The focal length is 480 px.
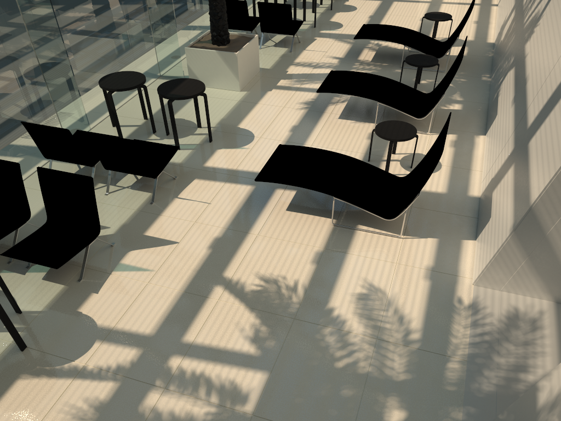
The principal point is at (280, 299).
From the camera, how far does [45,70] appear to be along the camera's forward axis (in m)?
6.42

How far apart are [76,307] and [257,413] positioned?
2.25 metres

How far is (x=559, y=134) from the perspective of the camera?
422cm

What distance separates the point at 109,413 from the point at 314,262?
8.54 feet

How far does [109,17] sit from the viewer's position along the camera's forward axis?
24.4 ft

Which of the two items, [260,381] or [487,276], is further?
[487,276]

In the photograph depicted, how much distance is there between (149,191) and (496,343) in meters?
4.59

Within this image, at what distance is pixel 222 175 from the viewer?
6597 millimetres

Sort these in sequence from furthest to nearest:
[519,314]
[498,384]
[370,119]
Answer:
[370,119]
[519,314]
[498,384]

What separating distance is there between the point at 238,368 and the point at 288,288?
3.70ft

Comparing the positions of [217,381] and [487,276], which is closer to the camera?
[217,381]

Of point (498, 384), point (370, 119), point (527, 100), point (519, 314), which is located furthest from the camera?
point (370, 119)

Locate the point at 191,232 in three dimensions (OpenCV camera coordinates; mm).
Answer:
(-1064, -804, 5709)

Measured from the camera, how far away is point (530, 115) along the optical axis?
5335 mm

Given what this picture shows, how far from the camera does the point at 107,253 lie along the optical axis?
215 inches

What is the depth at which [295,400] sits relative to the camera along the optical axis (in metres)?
4.06

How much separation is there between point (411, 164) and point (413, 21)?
6616 mm

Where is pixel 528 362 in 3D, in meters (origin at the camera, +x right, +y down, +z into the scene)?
(2.24, 0.56, 4.31)

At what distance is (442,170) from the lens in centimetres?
661

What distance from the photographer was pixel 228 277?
16.9ft

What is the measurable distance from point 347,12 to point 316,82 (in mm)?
4444

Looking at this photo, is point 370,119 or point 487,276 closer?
point 487,276

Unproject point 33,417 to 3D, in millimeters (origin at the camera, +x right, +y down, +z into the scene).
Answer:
(-2060, 986, 3977)
